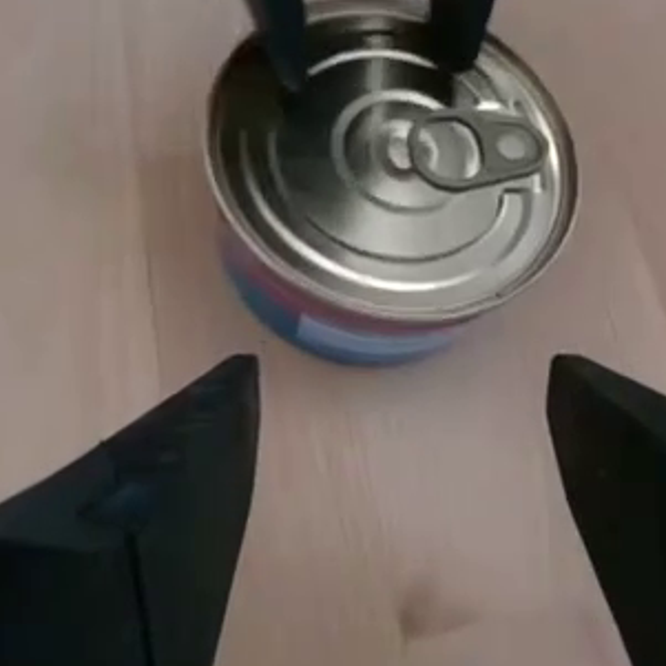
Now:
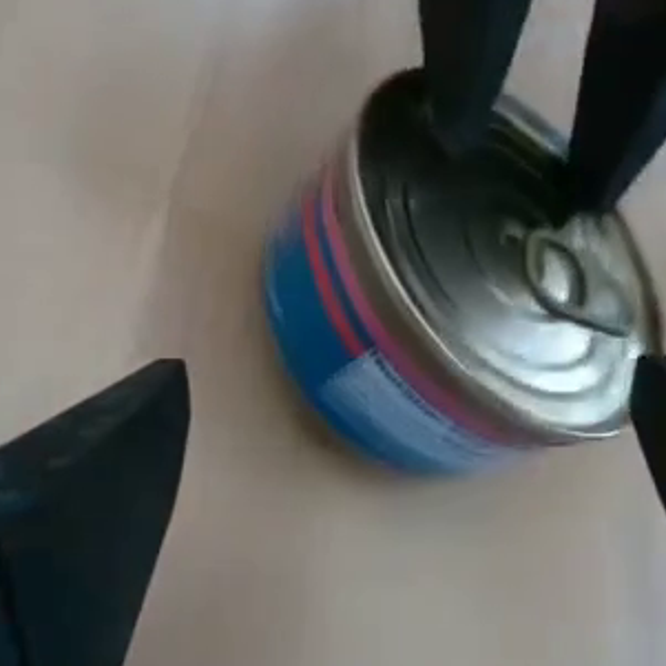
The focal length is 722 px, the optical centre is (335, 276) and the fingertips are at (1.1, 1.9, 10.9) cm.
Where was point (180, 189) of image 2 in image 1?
[140, 146]
